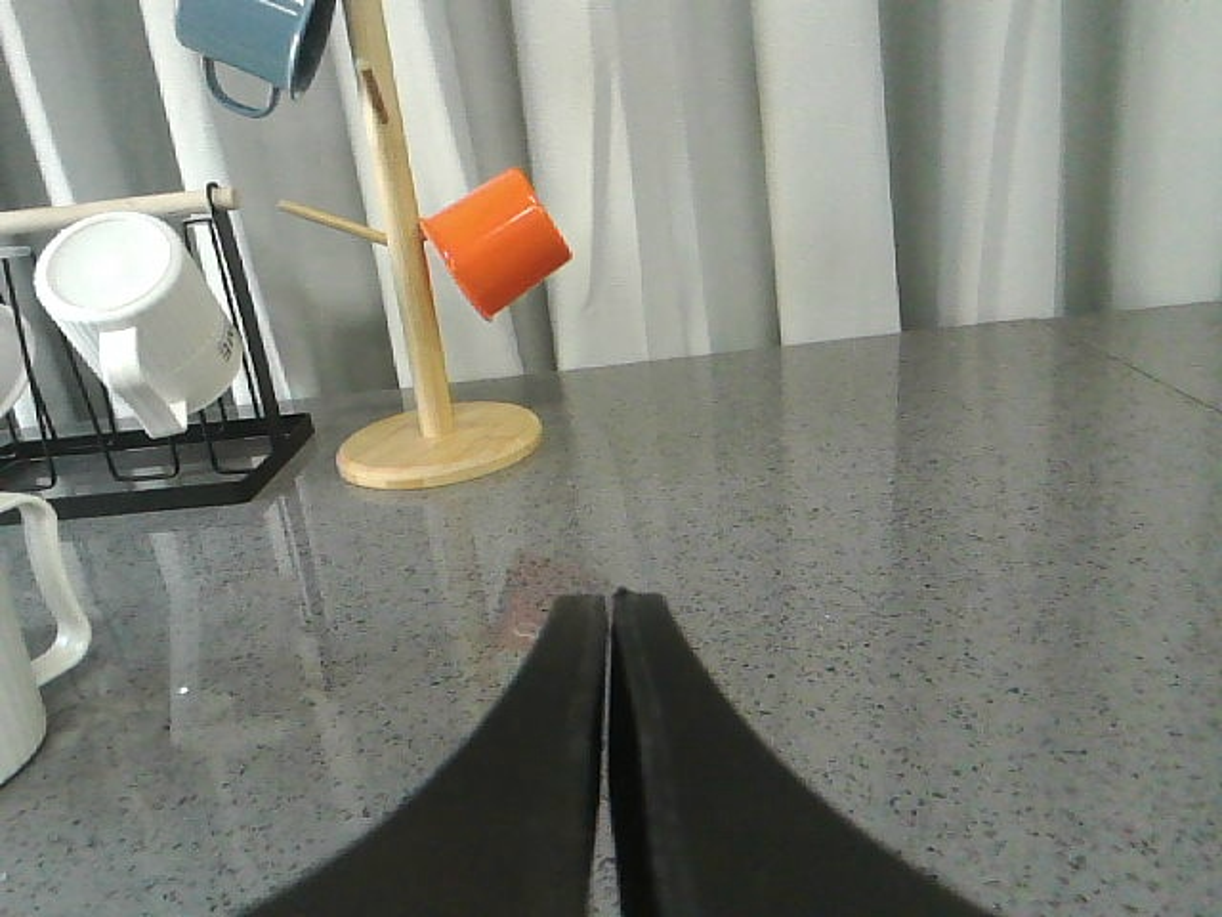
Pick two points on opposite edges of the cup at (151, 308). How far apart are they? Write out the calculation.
True span ≈ 7.6 cm
Opposite edges: (84, 358), (201, 272)
Apparent span = √((201 − 84)² + (358 − 272)²) = 145 px
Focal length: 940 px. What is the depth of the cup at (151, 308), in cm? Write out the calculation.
Depth = focal length × true span ÷ apparent span = 940 × 7.6 ÷ 145 = 49.3 cm
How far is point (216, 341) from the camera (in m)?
0.559
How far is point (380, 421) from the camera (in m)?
0.650
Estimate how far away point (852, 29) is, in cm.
66.9
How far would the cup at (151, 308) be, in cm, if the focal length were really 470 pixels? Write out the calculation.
Depth = focal length × true span ÷ apparent span = 470 × 7.6 ÷ 145 = 24.6 cm
